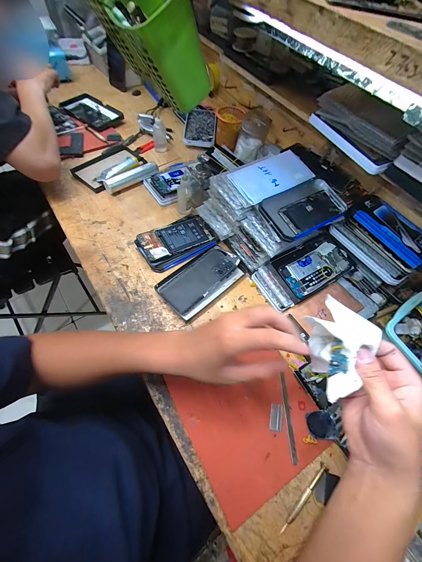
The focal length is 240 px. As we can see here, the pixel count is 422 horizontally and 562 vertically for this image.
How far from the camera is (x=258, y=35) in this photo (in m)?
0.518

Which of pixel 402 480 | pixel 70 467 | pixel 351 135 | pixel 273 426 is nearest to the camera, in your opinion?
pixel 402 480

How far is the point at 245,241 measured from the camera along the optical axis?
484 mm

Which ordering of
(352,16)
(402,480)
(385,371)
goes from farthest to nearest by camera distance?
(385,371), (402,480), (352,16)

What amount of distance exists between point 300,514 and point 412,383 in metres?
0.247

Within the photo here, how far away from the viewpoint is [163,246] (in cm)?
50.1

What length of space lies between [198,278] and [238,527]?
383 mm

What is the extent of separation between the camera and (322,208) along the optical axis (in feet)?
1.518

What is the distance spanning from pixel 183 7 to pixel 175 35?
2.3 centimetres

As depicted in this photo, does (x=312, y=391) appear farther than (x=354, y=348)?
Yes

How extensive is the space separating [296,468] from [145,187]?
2.130 ft

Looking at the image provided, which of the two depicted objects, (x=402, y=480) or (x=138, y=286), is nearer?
(x=402, y=480)

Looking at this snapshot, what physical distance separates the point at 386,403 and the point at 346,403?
0.214ft

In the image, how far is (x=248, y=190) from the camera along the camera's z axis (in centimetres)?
43.4

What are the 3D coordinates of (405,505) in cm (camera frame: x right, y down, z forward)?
(17.9, 20.7, 21.9)

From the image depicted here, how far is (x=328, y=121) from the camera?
1.447ft

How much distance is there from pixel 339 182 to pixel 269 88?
263 mm

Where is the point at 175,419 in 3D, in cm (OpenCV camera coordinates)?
(-5.6, 21.5, 36.9)

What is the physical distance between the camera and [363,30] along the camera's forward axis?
0.156 metres

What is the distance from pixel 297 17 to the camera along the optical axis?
0.599ft

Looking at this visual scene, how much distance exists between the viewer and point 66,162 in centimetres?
59.6

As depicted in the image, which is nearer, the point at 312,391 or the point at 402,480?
the point at 402,480

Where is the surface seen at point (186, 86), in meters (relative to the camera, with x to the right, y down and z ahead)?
(-0.033, -0.264, 0.322)
